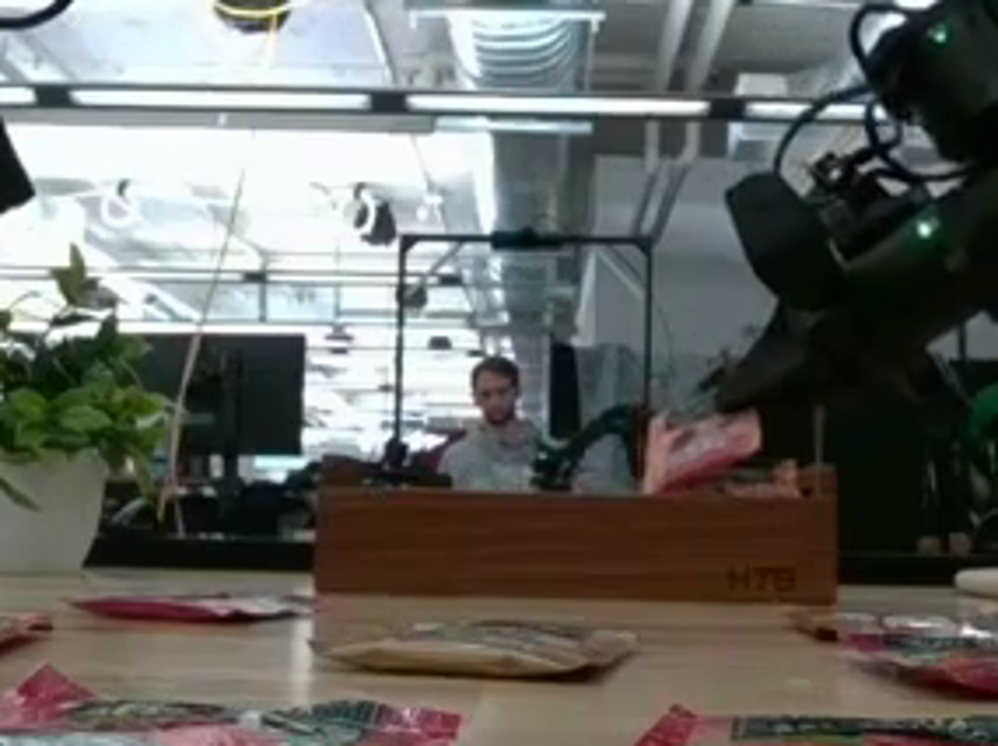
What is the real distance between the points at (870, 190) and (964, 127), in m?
0.054
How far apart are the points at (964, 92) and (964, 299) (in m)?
0.092
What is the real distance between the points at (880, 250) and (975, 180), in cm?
5.0
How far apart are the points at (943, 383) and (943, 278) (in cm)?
7.8
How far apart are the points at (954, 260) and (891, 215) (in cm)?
4.8
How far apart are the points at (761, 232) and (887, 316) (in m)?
0.076
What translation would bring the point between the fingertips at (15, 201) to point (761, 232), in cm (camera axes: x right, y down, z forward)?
31.5, 1.2, 1.0
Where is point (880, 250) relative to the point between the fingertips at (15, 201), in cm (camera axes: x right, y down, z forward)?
37.7, 1.4, 4.8
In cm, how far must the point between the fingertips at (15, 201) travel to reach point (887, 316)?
38.2
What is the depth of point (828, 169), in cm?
55.3
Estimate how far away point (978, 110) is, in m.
0.506
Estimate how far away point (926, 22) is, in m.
0.521
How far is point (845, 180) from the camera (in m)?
0.550
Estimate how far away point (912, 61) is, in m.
0.528
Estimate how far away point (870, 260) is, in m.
0.528
